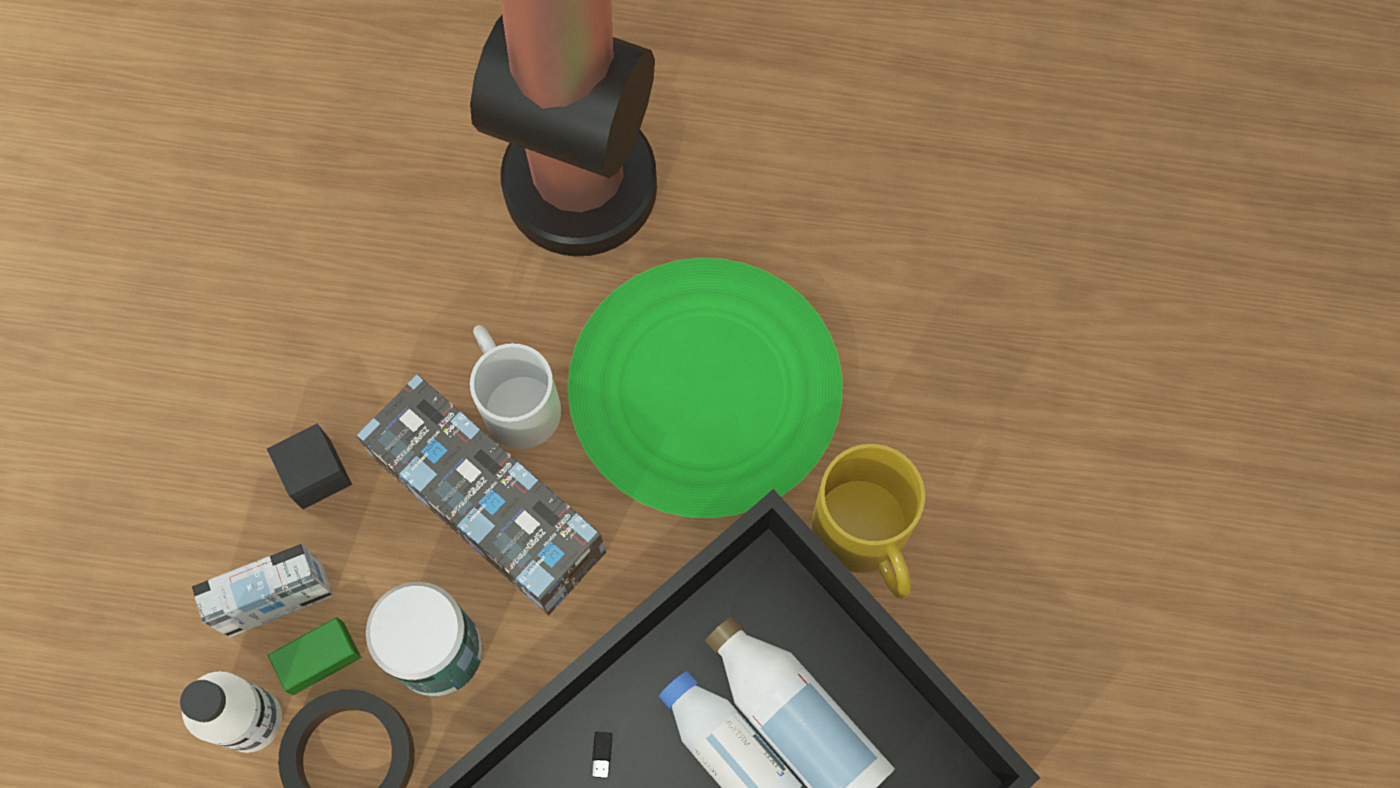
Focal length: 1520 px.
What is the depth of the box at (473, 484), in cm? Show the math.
Actual span ~ 21.4 cm
Edge pixels: (386, 405), (580, 580)
Span in pixels = sqrt((580 - 386)**2 + (580 - 405)**2) = 261 px
Distance = focal length * actual span / span in pixels = 1520 * 21.4 / 261 = 124.6 cm
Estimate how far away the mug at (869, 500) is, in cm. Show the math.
Actual span ~ 10.9 cm
Edge pixels: (858, 572), (878, 444)
Span in pixels = sqrt((878 - 858)**2 + (572 - 444)**2) = 130 px
Distance = focal length * actual span / span in pixels = 1520 * 10.9 / 130 = 127.4 cm
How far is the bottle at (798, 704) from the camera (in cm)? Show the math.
Actual span ~ 5.8 cm
Edge pixels: (763, 736), (819, 686)
Span in pixels = sqrt((819 - 763)**2 + (736 - 686)**2) = 75 px
Distance = focal length * actual span / span in pixels = 1520 * 5.8 / 75 = 117.5 cm
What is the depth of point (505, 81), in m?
1.170
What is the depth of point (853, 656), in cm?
124.3
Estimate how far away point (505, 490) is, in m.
1.220
